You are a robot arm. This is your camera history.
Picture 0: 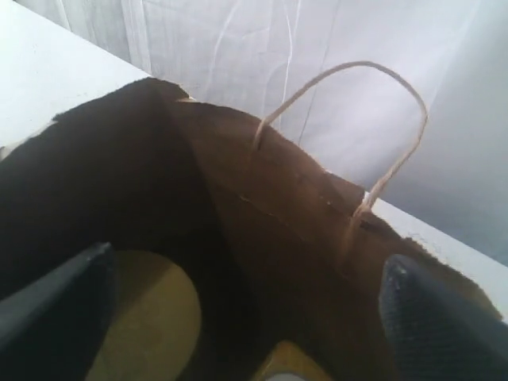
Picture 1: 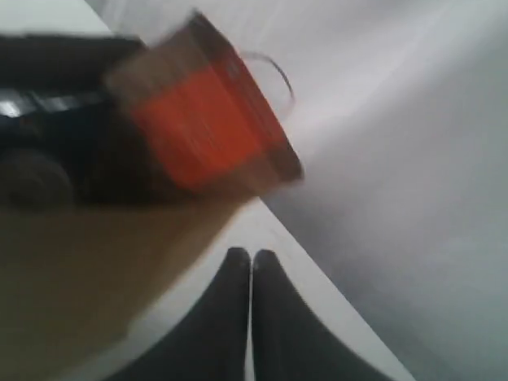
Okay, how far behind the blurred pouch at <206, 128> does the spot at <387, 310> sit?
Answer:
Roughly 43.4 centimetres.
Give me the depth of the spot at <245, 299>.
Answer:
Roughly 9.2 centimetres.
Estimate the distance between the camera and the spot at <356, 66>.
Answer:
Roughly 58.1 centimetres.
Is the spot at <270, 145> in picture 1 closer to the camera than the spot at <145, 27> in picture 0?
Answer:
Yep.
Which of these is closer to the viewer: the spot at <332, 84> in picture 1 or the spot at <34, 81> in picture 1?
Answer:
The spot at <34, 81> in picture 1.
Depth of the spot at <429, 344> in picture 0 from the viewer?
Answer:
Roughly 9.1 centimetres.
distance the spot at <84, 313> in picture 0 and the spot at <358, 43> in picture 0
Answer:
Roughly 47.2 centimetres.
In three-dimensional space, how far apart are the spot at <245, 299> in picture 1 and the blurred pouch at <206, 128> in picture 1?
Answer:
Roughly 16.2 centimetres.
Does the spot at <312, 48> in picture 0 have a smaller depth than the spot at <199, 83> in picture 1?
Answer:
Nope.
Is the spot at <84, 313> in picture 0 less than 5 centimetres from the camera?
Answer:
Nope.
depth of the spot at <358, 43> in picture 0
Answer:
Roughly 48.9 centimetres.
